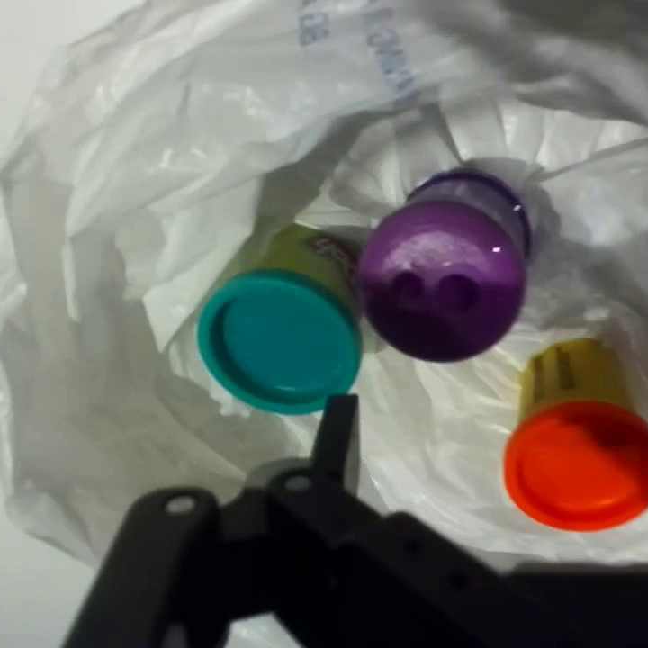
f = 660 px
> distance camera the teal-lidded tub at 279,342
8.1 in
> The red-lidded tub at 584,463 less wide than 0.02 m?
No
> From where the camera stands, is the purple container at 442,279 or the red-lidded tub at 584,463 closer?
The purple container
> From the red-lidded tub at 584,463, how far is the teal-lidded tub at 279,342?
4.1 in
